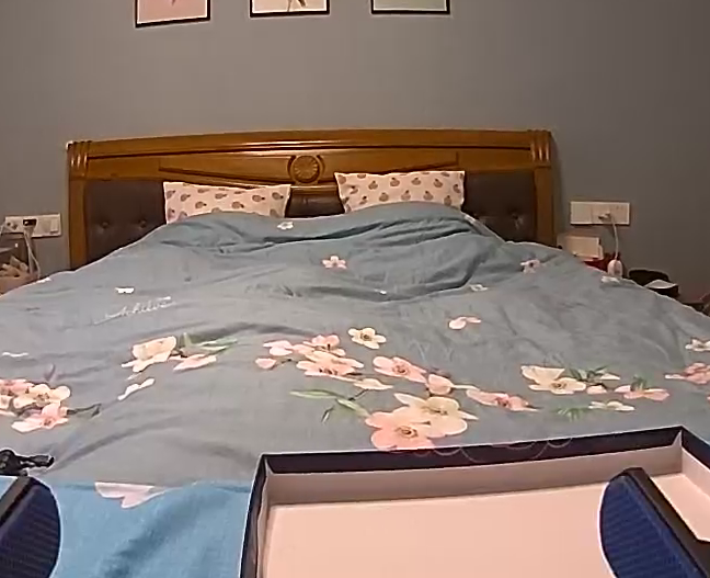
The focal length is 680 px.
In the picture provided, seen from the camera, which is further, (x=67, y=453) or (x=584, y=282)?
(x=584, y=282)

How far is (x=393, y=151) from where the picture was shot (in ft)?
7.78

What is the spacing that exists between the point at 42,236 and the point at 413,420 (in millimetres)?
2221

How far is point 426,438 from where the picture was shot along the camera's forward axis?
25.98 inches

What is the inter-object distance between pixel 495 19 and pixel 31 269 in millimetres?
2042

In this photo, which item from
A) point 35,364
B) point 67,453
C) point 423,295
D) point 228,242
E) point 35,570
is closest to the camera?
point 35,570

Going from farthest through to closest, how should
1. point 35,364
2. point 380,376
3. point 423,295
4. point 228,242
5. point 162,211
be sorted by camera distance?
point 162,211
point 228,242
point 423,295
point 35,364
point 380,376

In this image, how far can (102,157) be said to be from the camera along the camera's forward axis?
2380 mm

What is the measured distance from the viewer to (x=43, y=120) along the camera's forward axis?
7.891 ft

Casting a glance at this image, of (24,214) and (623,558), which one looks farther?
(24,214)

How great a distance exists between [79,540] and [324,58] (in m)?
2.28

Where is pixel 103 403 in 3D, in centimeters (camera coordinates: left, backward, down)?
(32.7, -83.0, 14.9)

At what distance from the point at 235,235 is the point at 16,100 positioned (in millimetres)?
1179

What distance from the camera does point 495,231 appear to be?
7.758ft

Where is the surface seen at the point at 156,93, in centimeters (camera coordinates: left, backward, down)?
(74.7, -240.2, -73.8)

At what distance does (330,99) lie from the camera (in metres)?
2.42

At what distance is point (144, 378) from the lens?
2.818ft

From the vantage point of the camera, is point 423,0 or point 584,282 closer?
point 584,282

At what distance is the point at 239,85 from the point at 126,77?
445 millimetres

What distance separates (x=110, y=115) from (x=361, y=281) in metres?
1.34

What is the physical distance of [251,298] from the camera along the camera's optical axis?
1254mm

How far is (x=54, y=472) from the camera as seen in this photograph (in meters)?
0.61

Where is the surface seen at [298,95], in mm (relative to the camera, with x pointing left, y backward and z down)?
(205, -2420, -711)
